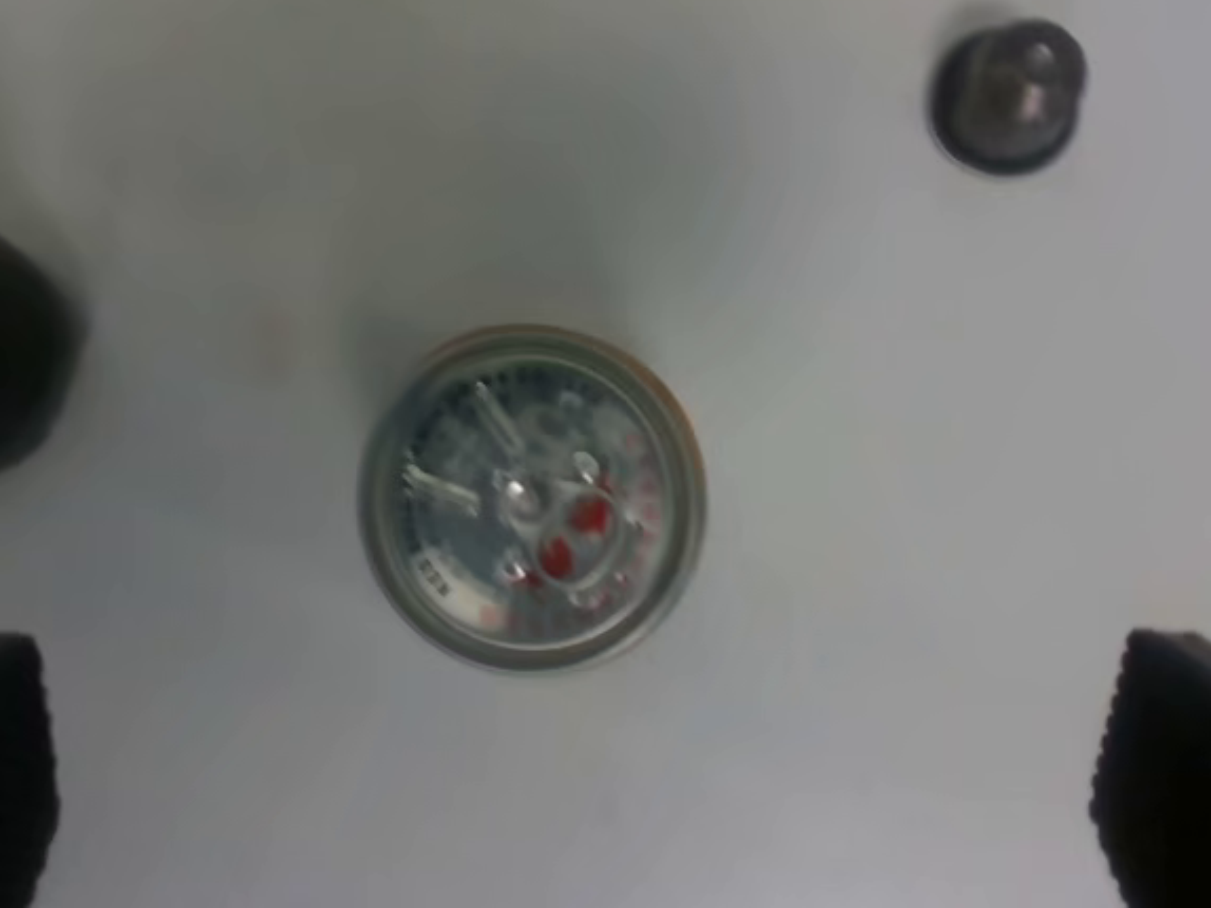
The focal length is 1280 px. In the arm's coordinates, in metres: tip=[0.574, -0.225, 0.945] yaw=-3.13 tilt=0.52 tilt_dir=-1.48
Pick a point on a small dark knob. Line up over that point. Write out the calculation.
Small dark knob: pixel (1007, 96)
Where the gripper would land: (583, 652)
Offset right in the picture ≈ 0.098 m
Offset up in the picture ≈ 0.124 m
Picture right, in the arm's axes = (cos(yaw), sin(yaw)) = (cos(-3.13), sin(-3.13)) = (-1.000, -0.012)
Picture up, in the arm's axes = (-sin(yaw), cos(yaw)) = (0.012, -1.000)
Move = offset right × picture right + offset up × picture up = 0.098 × (-1.000, -0.012) + 0.124 × (0.012, -1.000) = (-0.097, -0.125) m
Target = tip + move = (0.574, -0.225) + (-0.097, -0.125) = (0.477, -0.350) m
Length of the move = √((-0.097)² + (-0.125)²) = 0.158 m
Lined up already (within 0.02 m)? 0.158 ≥ 0.02, so no
